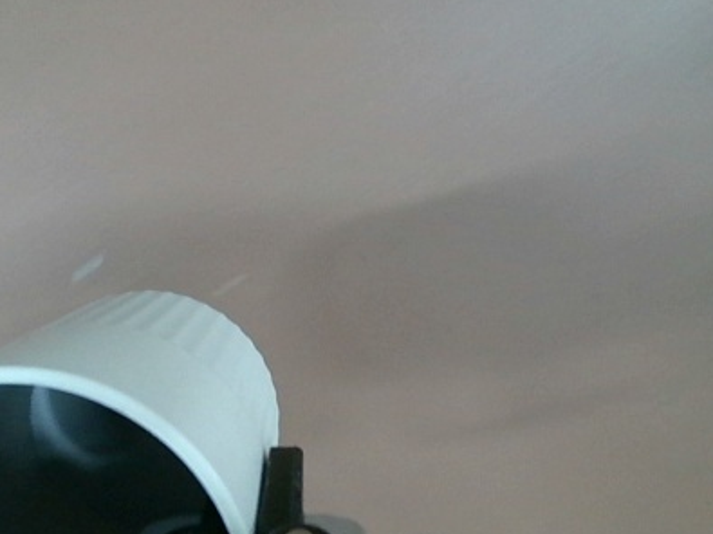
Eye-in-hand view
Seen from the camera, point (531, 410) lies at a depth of 323 mm.
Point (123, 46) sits 290 mm from the camera.
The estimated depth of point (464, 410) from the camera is 323 mm.
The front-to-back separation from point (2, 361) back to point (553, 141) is 176 mm.
